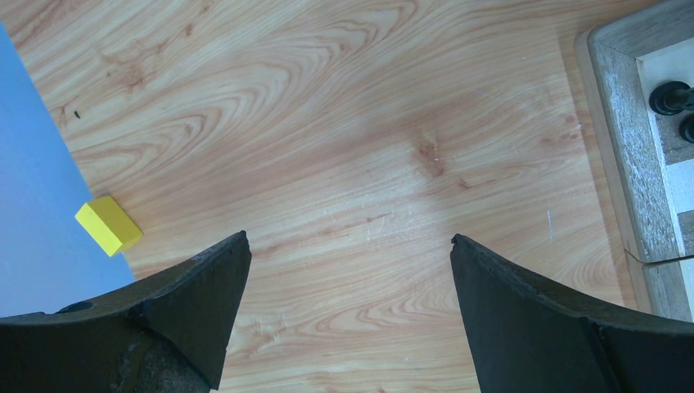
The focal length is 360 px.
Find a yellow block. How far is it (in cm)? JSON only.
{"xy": [102, 217], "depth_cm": 32.1}
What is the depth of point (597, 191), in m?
0.234
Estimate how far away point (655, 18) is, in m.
0.182
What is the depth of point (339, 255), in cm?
29.6
